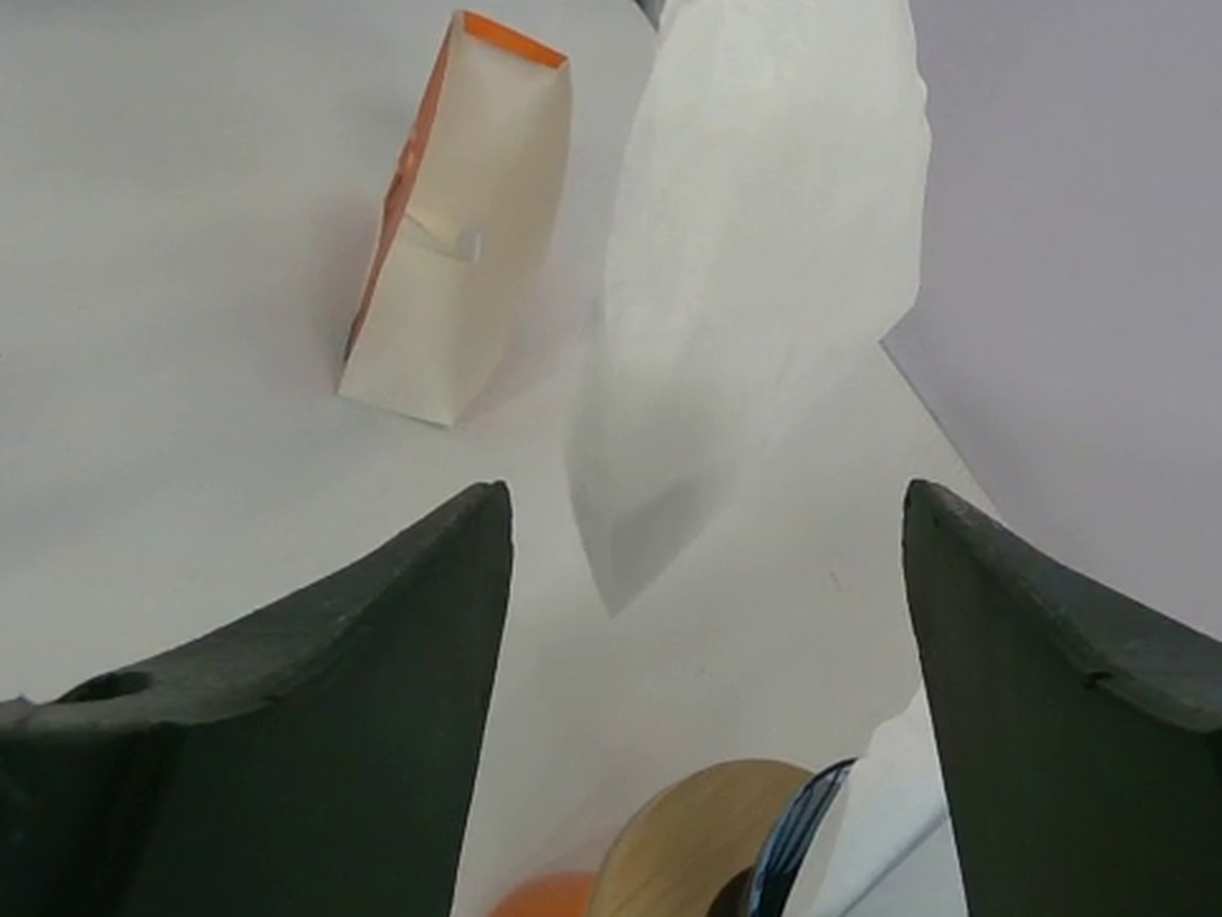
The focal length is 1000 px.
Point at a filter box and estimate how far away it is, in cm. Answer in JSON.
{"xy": [453, 223], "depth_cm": 42.6}
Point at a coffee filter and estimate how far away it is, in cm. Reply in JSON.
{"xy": [763, 210], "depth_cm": 18.6}
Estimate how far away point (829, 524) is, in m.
0.577
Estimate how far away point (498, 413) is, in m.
0.488
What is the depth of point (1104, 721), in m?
0.075
